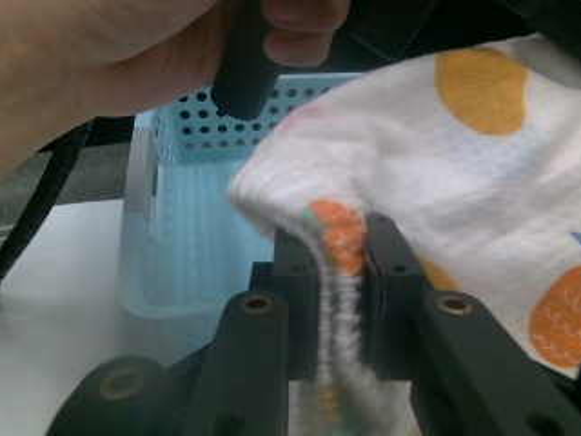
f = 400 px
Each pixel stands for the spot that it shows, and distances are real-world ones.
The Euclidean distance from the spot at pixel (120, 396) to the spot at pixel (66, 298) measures 25.3 cm.
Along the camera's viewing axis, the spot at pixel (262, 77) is 15.1 cm out.
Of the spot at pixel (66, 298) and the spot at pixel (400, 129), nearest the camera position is the spot at pixel (400, 129).
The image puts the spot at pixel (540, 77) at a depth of 11.3 cm.
